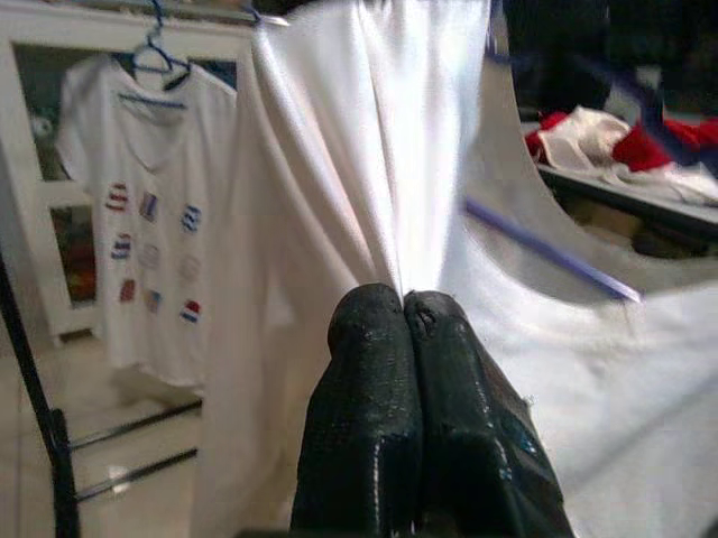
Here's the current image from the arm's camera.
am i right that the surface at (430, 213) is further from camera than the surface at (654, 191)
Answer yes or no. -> no
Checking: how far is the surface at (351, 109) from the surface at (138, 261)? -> 33.3 inches
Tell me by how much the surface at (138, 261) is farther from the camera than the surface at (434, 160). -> 28.6 inches
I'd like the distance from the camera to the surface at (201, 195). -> 30.5 inches
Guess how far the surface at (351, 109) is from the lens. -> 4.9 inches
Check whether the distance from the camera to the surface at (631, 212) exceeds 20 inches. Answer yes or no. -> yes
